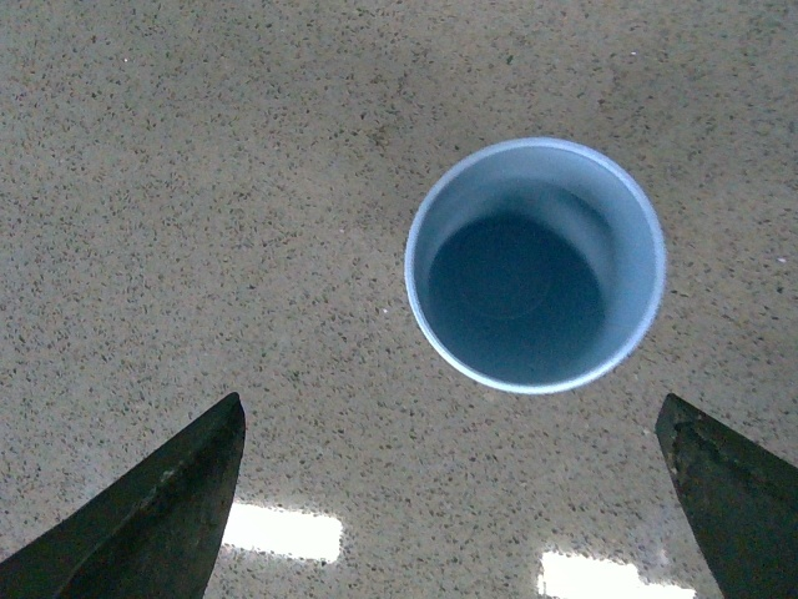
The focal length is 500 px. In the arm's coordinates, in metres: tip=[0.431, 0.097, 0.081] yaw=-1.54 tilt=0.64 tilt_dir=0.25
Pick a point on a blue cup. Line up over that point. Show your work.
Blue cup: pixel (536, 252)
Spot straight below the gripper: (459, 379)
Error right in the image ≈ 0.038 m
Error up in the image ≈ 0.065 m
Image right, in the arm's axes = (cos(yaw), sin(yaw)) = (cos(-1.54), sin(-1.54)) = (0.031, -1.000)
Image up, in the arm's axes = (-sin(yaw), cos(yaw)) = (1.000, 0.031)
Move = error right × image right + error up × image up = 0.038 × (0.031, -1.000) + 0.065 × (1.000, 0.031) = (0.066, -0.036) m
Target = tip + move = (0.431, 0.097) + (0.066, -0.036) = (0.497, 0.061) m
Length of the move = √(0.066² + (-0.036)²) = 0.075 m
Lined up before moving (within 0.02 m)? 0.075 ≥ 0.02, so no
